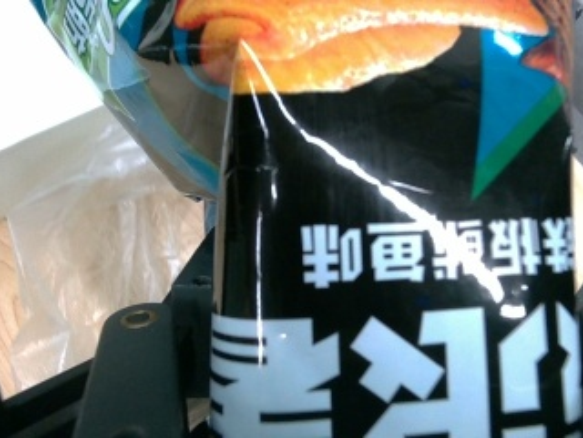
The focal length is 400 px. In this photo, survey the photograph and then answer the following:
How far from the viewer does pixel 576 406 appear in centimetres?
6.0

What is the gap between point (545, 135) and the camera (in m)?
0.058

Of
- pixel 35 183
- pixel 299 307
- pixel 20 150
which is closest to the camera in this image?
pixel 299 307

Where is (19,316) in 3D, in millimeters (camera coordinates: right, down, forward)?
(-160, 57, 243)

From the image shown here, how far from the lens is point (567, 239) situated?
59 millimetres

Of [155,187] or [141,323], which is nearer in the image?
[141,323]

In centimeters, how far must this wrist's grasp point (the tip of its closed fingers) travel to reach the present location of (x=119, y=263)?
19.0

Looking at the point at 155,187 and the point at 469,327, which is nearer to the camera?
the point at 469,327

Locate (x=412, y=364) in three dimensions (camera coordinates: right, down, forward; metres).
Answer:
(0.018, 0.022, 0.058)

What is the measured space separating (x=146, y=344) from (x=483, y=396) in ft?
0.186

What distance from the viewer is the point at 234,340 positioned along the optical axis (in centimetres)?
6.0

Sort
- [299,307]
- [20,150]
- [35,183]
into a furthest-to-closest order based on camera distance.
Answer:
[35,183]
[20,150]
[299,307]

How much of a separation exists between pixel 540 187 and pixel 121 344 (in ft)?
0.244

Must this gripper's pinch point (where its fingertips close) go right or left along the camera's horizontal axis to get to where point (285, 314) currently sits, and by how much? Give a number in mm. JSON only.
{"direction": "left", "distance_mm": 18}

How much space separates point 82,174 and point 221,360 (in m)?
0.167

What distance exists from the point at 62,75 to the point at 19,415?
0.656 feet

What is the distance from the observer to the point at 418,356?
5.8 cm

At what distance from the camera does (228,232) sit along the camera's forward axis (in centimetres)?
6.1

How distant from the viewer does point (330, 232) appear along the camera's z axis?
0.058m

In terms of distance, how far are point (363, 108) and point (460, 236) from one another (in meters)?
0.024

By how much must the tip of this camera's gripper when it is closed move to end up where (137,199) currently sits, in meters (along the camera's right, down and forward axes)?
(-0.115, -0.021, 0.148)

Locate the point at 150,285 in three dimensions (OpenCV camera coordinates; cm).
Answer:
(-8.9, 4.2, 25.8)

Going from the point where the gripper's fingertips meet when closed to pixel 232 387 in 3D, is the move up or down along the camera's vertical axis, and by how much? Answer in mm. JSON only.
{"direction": "down", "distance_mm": 17}

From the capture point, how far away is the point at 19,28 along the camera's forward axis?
0.222 m

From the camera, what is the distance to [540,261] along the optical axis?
0.191 ft

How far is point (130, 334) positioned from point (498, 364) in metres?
0.063

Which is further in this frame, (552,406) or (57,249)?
(57,249)
